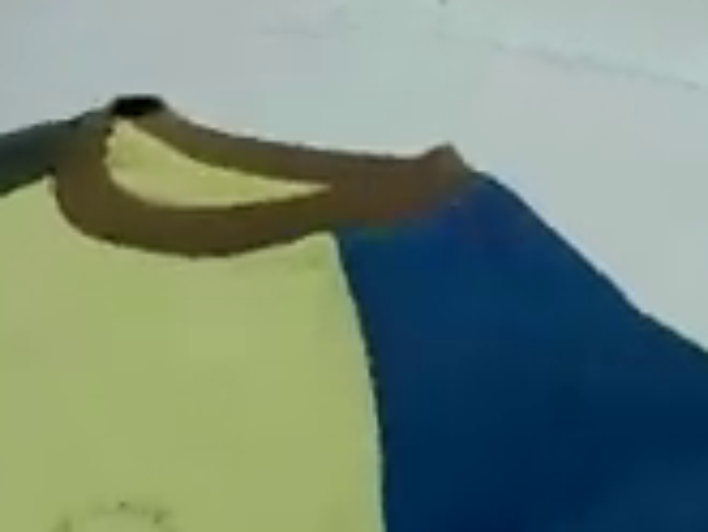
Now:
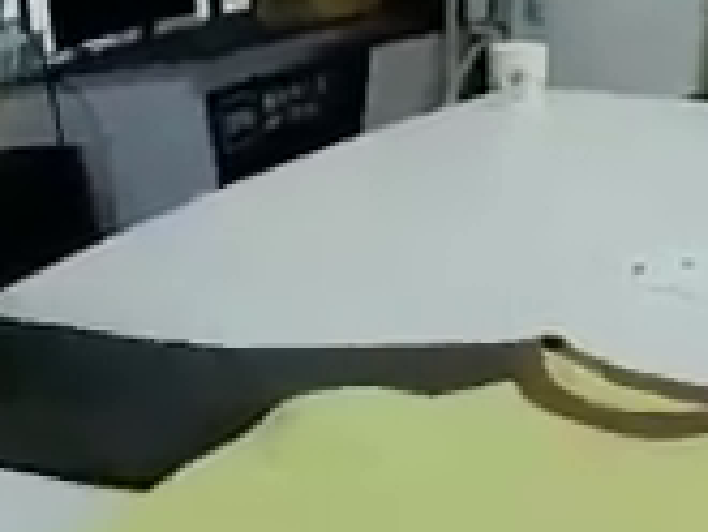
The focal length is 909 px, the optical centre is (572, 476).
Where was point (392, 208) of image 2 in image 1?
out of view
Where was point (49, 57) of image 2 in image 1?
out of view
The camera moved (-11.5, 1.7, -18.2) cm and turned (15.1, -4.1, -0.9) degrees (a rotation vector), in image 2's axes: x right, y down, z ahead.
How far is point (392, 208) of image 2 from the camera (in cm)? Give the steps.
Match in image 1: out of view, so can't triangulate
Depth by eye ≈ 73.7 cm
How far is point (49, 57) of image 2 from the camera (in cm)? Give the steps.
Match in image 1: out of view, so can't triangulate
Depth by eye ≈ 237.0 cm
